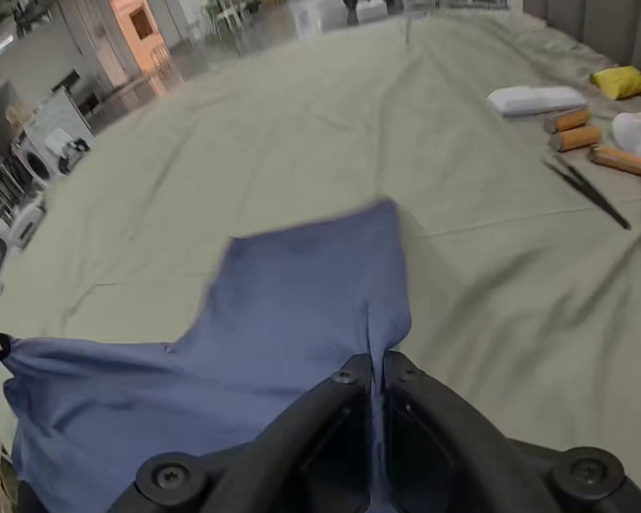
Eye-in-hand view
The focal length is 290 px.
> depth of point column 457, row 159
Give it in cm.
26.1 centimetres, roughly.
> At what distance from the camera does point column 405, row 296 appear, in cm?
Maybe 20.1 centimetres.
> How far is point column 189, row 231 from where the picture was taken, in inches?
About 13.2 inches from the camera.
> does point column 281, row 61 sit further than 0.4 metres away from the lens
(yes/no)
yes
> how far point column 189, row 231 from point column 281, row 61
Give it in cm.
roughly 51.5 centimetres
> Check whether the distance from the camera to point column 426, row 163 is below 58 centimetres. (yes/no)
yes
